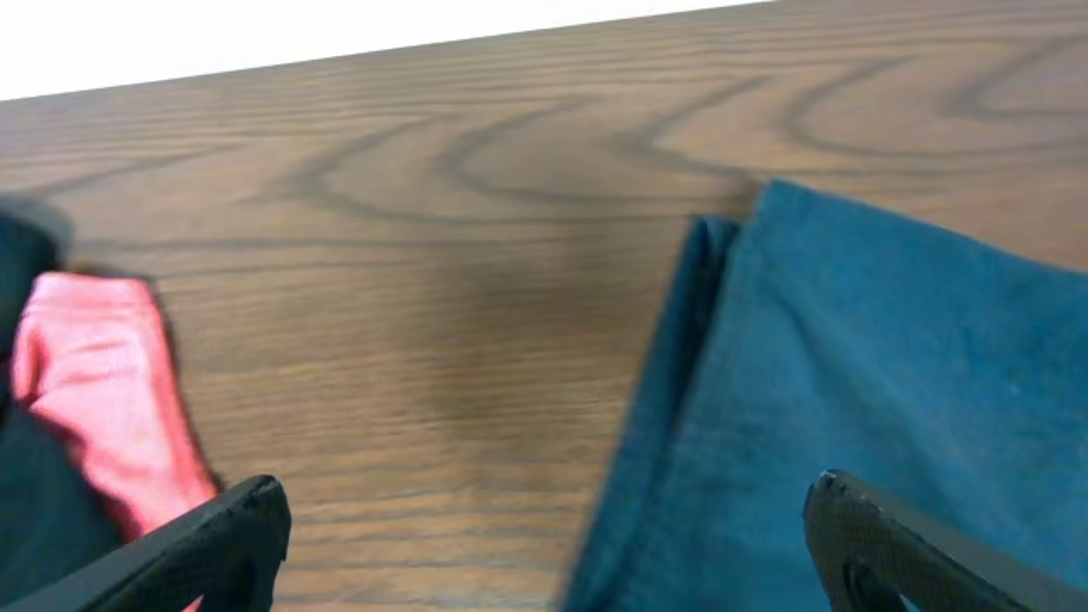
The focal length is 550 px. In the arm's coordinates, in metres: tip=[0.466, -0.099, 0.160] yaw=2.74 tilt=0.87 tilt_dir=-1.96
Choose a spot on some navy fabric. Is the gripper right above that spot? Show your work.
Navy fabric: at (871, 347)
Where the gripper would land: (550, 533)
Gap right in the picture ≈ 0.157 m
Gap up in the picture ≈ 0.085 m
Picture right, in the arm's axes = (cos(yaw), sin(yaw)) = (cos(2.74), sin(2.74)) = (-0.920, 0.391)
Picture up, in the arm's axes = (-sin(yaw), cos(yaw)) = (-0.391, -0.920)
Move = gap right · picture right + gap up · picture up = 0.157 · (-0.920, 0.391) + 0.085 · (-0.391, -0.920) = (-0.178, -0.017) m
Goal = tip + move = (0.466, -0.099) + (-0.178, -0.017) = (0.288, -0.116) m
Distance to move = √((-0.178)² + (-0.017)²) = 0.179 m
Lined up (within 0.02 m)? 0.179 ≥ 0.02, so no
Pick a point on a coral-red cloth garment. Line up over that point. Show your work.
Coral-red cloth garment: at (92, 364)
Where the gripper would land: (550, 533)
Gap right in the picture ≈ -0.229 m
Gap up in the picture ≈ 0.076 m
Picture right, in the arm's axes = (cos(yaw), sin(yaw)) = (cos(2.74), sin(2.74)) = (-0.920, 0.391)
Picture up, in the arm's axes = (-sin(yaw), cos(yaw)) = (-0.391, -0.920)
Move = gap right · picture right + gap up · picture up = -0.229 · (-0.920, 0.391) + 0.076 · (-0.391, -0.920) = (0.181, -0.159) m
Goal = tip + move = (0.466, -0.099) + (0.181, -0.159) = (0.647, -0.258) m
Distance to move = √(0.181² + (-0.159)²) = 0.241 m
Already lined up (within 0.02 m)? 0.241 ≥ 0.02, so no
